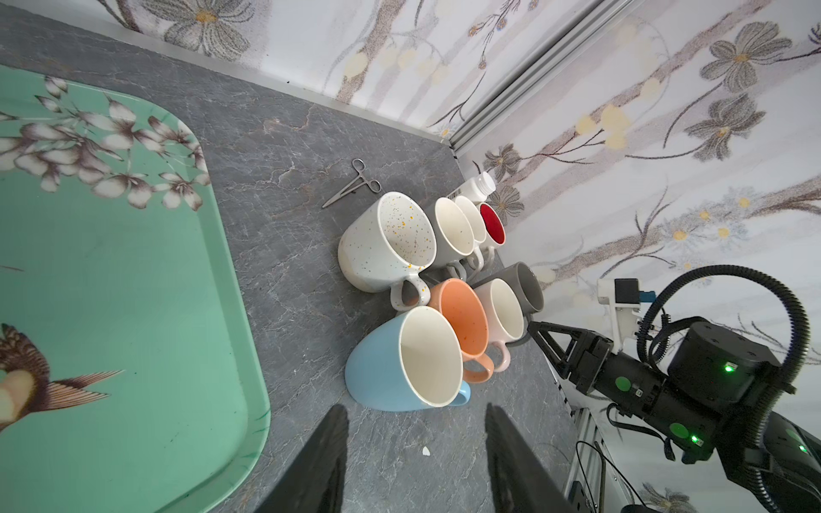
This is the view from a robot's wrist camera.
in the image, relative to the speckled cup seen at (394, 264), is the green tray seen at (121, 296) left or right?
left
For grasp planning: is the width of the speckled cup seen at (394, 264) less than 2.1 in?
no
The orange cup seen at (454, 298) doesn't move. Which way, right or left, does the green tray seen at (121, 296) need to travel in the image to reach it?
right
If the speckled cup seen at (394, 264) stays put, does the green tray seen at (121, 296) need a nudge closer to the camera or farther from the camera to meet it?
farther
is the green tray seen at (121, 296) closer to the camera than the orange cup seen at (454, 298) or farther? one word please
closer
